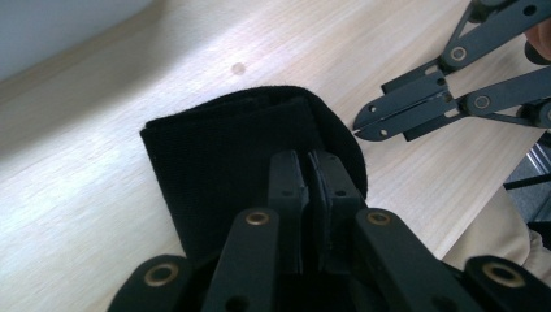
The picture puts pixel (135, 20) at a depth of 125 mm.
In camera coordinates, pixel (342, 108) has a depth of 152 mm.
Pixel (411, 206) and pixel (295, 102) sit about 104 mm from each other.
Relative to the camera, pixel (295, 102) sits at a depth of 98 mm.
Checking pixel (411, 206) against pixel (241, 128), the one with less depth is pixel (241, 128).
Looking through the camera, pixel (400, 130) is about 120 mm away.
The distance from the camera to pixel (53, 141) is 112 mm.
